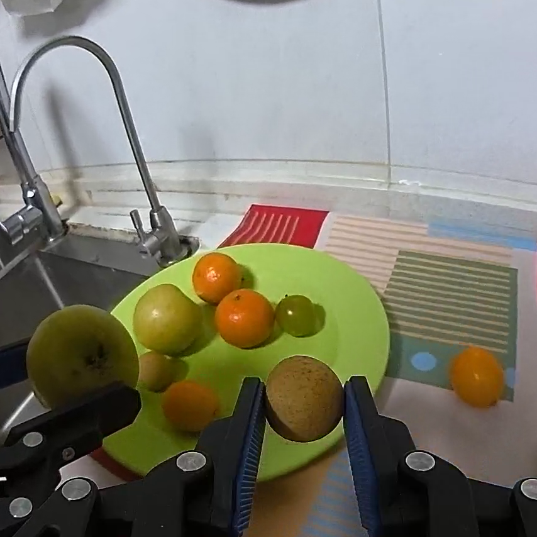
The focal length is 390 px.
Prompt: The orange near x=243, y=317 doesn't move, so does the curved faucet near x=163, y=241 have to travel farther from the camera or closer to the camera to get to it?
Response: closer

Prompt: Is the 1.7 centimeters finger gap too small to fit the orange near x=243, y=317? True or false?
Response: true

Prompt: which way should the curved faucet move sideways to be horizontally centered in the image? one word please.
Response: right

